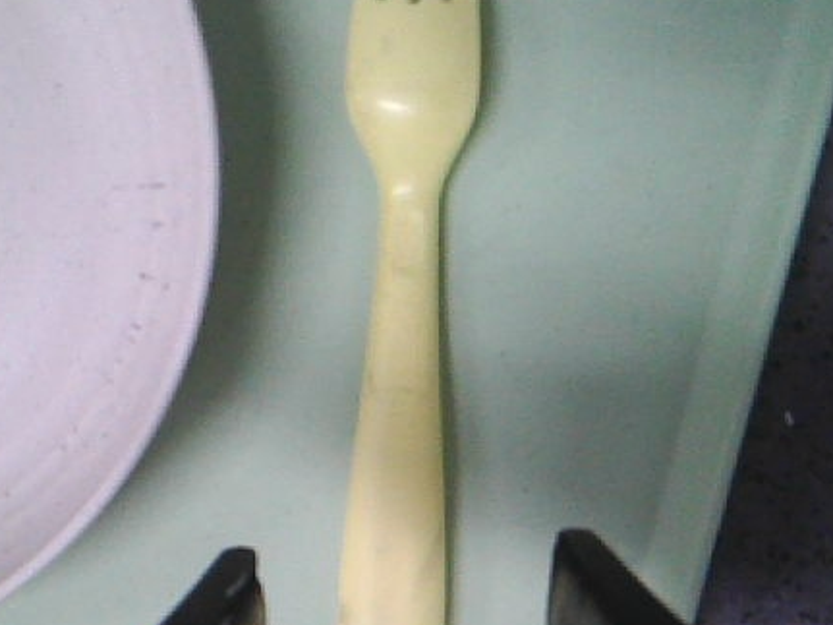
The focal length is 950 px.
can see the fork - Yes
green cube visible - No
